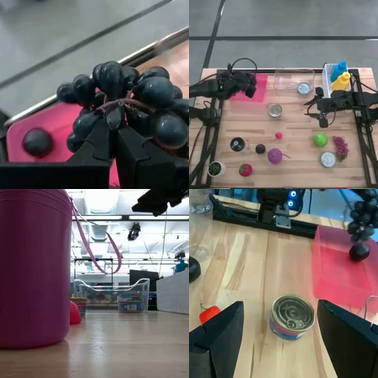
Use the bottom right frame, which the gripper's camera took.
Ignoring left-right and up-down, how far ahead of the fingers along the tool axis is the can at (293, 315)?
8.6 inches.

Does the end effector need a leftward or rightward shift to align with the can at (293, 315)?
Right.

